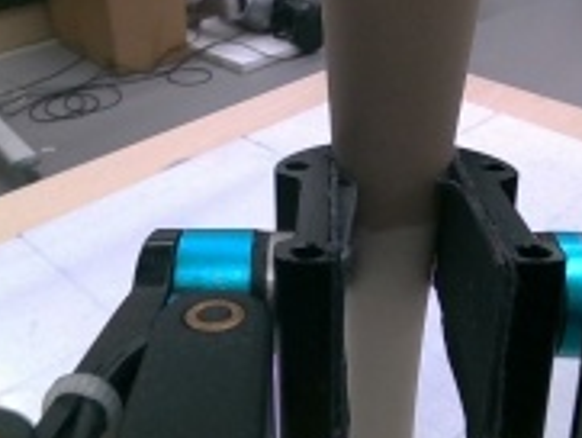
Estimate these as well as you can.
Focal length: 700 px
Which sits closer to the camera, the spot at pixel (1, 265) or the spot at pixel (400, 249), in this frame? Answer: The spot at pixel (400, 249)
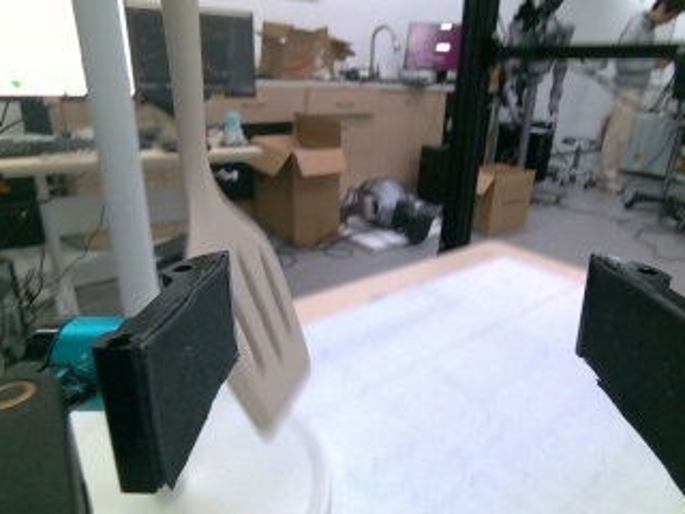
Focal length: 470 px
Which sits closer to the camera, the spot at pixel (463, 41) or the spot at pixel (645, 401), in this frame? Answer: The spot at pixel (645, 401)
